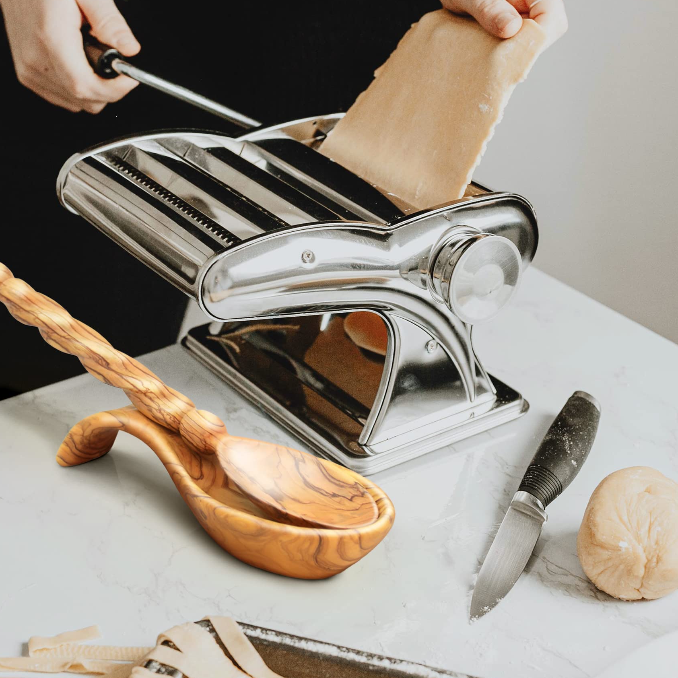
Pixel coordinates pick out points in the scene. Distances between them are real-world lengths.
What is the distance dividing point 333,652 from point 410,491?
0.24 meters

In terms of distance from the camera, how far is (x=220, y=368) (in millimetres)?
859

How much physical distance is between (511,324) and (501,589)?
17.8 inches

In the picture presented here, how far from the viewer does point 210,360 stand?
0.87 metres

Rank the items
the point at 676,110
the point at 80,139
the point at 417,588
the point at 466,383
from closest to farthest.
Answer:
the point at 417,588
the point at 466,383
the point at 80,139
the point at 676,110

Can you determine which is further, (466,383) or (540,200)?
(540,200)

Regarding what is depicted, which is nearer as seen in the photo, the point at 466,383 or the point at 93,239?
the point at 466,383

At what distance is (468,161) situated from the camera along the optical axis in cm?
74

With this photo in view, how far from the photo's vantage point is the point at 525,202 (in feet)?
2.48

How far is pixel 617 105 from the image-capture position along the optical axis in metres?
1.78

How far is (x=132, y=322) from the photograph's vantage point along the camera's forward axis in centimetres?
132

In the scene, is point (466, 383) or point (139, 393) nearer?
point (139, 393)

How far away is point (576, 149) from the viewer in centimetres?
186

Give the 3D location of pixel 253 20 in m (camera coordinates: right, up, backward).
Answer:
(-0.12, 0.46, -1.22)

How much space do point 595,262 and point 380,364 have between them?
124 centimetres

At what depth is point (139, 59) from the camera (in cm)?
118

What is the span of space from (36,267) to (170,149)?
1.73ft

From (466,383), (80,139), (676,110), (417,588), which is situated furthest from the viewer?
(676,110)

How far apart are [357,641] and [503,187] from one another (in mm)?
1599

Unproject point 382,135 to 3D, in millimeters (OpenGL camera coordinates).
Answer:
(42, 196, -811)

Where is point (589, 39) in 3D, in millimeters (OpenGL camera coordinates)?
(530, 634, -1777)

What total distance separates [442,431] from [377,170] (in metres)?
0.26

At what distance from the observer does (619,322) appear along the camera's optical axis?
3.46 ft
